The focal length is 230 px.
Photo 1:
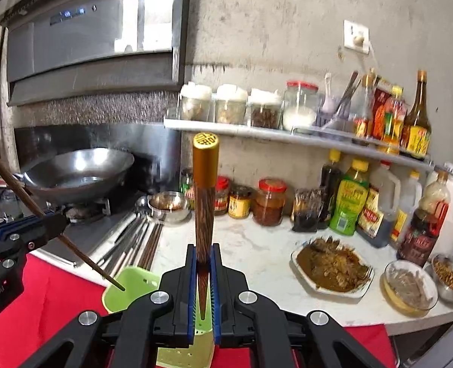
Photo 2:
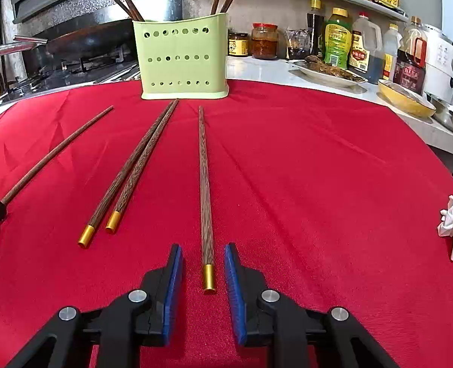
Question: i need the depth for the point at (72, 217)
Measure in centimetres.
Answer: Around 14.9 cm

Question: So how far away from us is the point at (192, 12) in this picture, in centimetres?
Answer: Around 67.8 cm

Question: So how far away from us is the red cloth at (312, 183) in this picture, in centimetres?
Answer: Around 19.1 cm

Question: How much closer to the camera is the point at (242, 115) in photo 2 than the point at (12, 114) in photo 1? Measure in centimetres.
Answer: 47.1 cm

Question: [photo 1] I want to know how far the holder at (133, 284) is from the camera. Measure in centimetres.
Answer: Around 29.0 cm

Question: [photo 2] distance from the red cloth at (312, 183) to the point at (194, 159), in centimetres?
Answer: Around 10.7 cm

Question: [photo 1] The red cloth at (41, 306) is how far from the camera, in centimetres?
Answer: Around 29.1 cm

